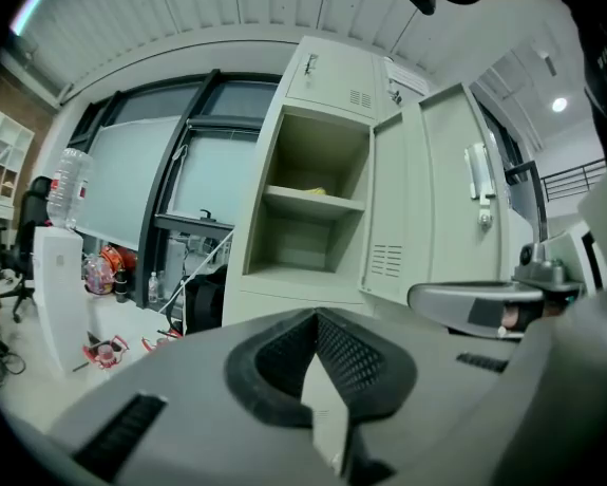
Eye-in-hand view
### How far from the camera would you say the spot at pixel (247, 157) is in mm? Answer in JSON.
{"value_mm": 1055}

### camera to the spot at pixel (290, 98) distance pls
(in mm) Answer in JSON.
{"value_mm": 324}

### What is the depth value of the spot at pixel (285, 137) in mm? Answer in JSON.
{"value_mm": 489}

### Nearer to camera: the spot at pixel (280, 274), or the spot at pixel (447, 225)? Answer in JSON.
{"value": "spot at pixel (447, 225)"}

### Let me check the distance from the spot at pixel (247, 157) to the spot at pixel (366, 314). (in mm) Answer in JSON.
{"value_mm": 1209}

